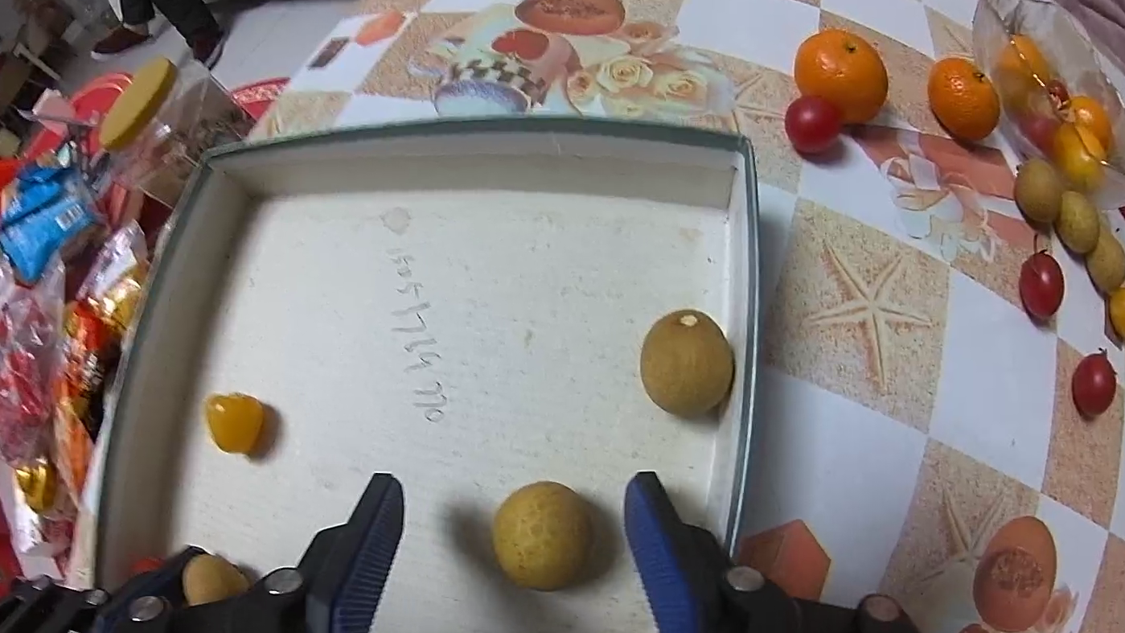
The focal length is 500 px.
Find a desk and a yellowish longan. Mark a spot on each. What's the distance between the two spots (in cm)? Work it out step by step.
Desk: at (885, 374), depth ≈ 12.2 cm
Yellowish longan: at (541, 535), depth ≈ 11.1 cm
Gap in the image plane ≈ 11.5 cm
Depth gap = 12.2 - 11.1 = 1.1 cm
Straight-line distance = sqrt(gap in the image plane^2 + depth gap^2) = sqrt(11.5^2 + 1.1^2) = 11.6 cm
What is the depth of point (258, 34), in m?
1.232
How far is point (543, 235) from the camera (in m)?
0.157
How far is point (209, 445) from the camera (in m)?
0.167
